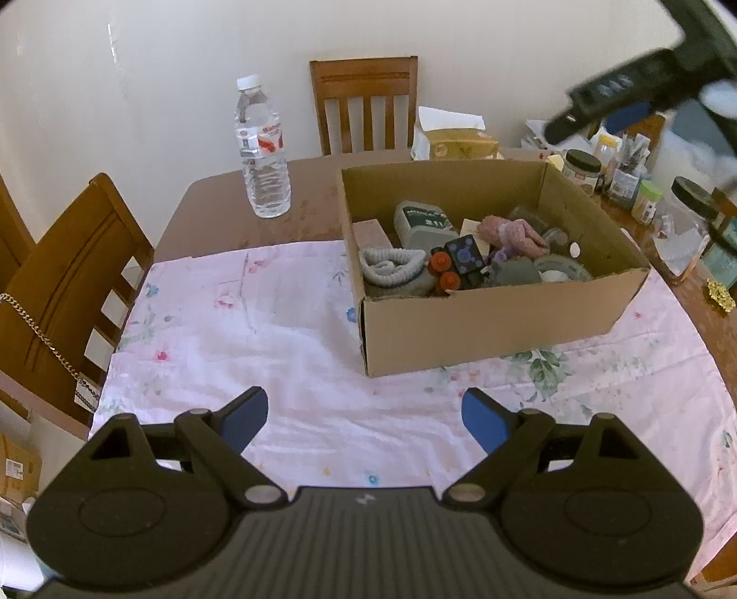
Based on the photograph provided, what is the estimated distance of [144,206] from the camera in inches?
51.34

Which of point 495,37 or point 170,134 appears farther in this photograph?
point 170,134

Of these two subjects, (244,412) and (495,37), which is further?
(495,37)

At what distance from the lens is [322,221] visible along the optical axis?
0.499m

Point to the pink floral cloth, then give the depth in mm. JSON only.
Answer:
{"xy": [230, 332], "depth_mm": 350}

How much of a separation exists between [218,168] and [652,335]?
4.833ft

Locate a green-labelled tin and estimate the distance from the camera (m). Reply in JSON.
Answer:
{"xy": [423, 220], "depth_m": 0.381}

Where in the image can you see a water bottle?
(263, 151)

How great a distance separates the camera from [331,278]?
403 mm

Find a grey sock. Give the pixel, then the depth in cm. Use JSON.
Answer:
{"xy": [392, 272], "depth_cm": 32.7}

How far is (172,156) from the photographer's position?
46.53 inches

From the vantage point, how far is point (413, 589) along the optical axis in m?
0.036

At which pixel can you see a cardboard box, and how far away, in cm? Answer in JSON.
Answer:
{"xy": [485, 318], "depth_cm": 26.6}

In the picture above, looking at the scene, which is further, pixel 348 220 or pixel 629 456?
pixel 348 220

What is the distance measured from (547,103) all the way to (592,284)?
4.595ft

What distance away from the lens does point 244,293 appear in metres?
0.387

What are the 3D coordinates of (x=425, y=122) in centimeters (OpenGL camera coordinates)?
(10.4, 32.1, -56.5)

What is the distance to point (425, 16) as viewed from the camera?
0.935 meters

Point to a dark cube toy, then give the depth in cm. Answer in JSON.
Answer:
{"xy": [462, 260], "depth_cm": 31.9}

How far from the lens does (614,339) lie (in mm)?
327

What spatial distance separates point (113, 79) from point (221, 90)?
48.9 centimetres

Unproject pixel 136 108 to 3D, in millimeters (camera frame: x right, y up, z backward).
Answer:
(-913, 766, -991)

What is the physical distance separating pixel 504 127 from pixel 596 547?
5.152ft
